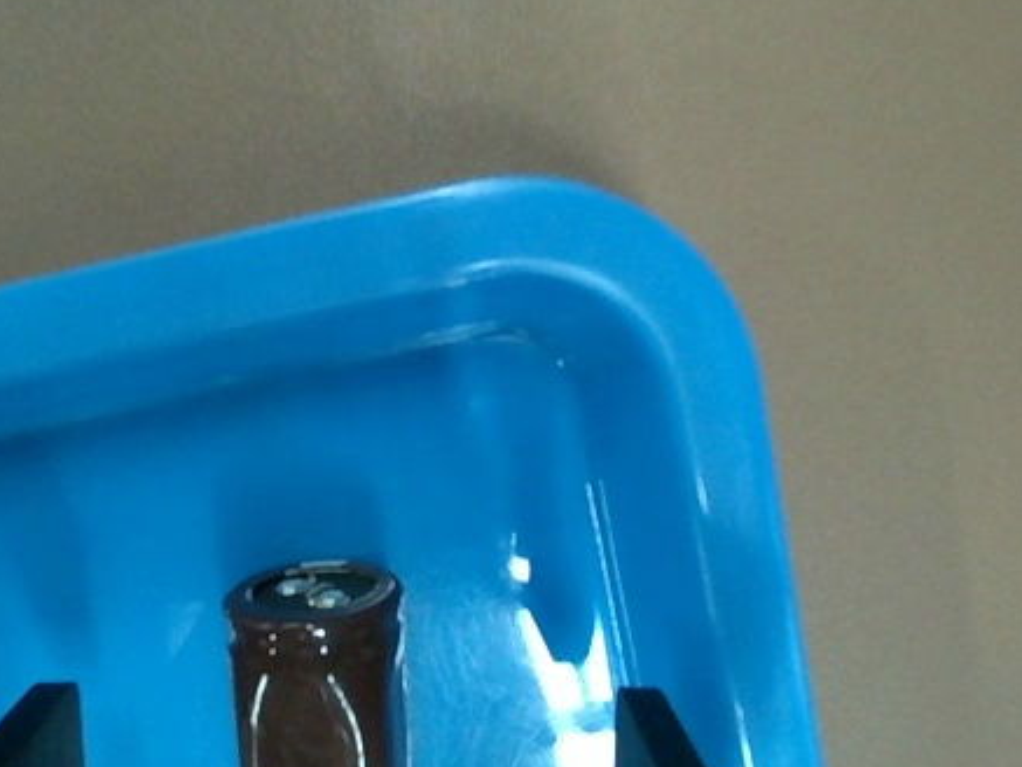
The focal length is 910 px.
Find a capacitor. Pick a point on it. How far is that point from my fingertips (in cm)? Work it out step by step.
Where the fingertips would meet: pixel (348, 736), depth ~ 16.4 cm
Capacitor: pixel (321, 744), depth ~ 14.0 cm
Ahead = object depth - fingertip depth = 14.0 - 16.4 = -2.4 cm
Right of the fingertips ~ -0.3 cm
Down from the fingertips ~ -0.8 cm
Straight-line distance = sqrt(ahead**2 + right**2 + down**2) = sqrt((-2.4)**2 + (-0.3)**2 + (-0.8)**2) = 2.5 cm
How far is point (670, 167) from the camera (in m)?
0.16
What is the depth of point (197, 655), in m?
0.17
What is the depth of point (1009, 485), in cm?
16.7
